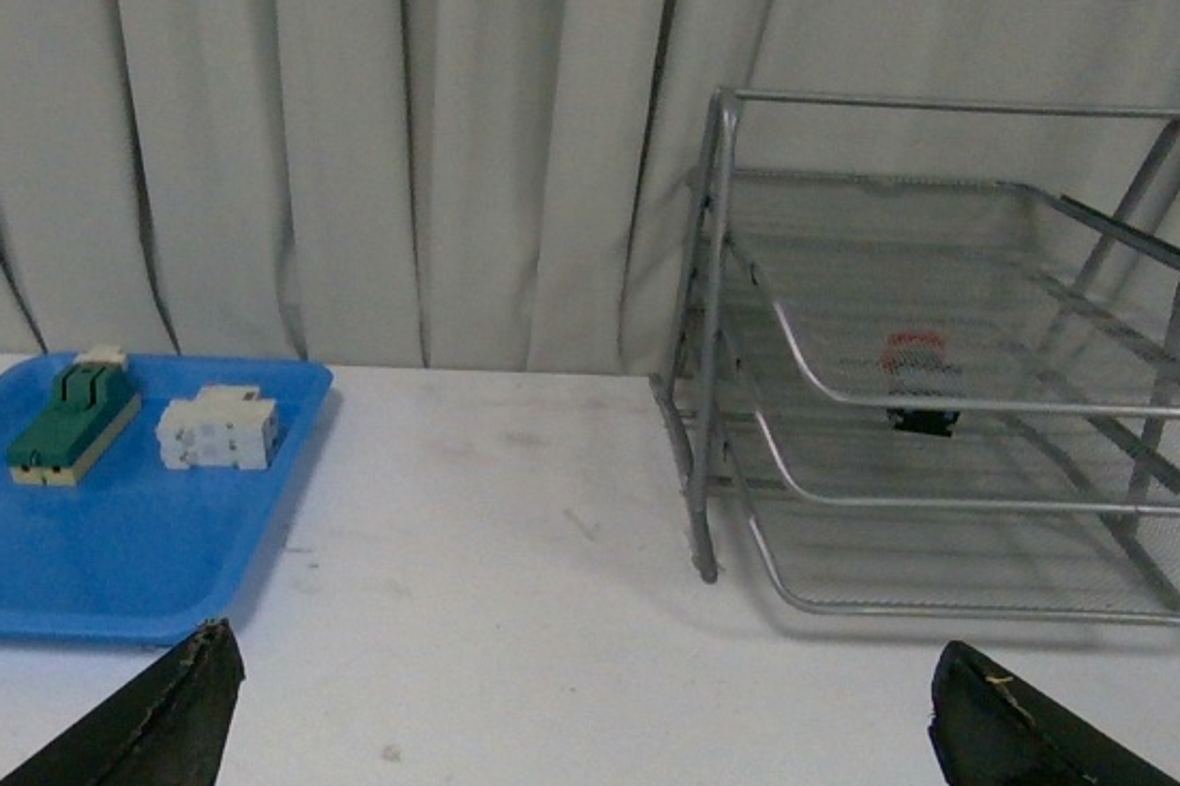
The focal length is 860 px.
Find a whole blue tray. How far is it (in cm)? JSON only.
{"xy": [48, 506], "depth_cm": 57.0}
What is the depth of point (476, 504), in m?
0.585
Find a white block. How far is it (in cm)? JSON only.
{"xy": [219, 427], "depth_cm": 58.9}
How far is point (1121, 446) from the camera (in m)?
0.543
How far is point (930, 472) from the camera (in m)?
0.630
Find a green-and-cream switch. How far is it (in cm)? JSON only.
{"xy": [73, 418], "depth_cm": 60.5}
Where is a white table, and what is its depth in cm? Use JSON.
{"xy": [495, 632], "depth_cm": 47.8}
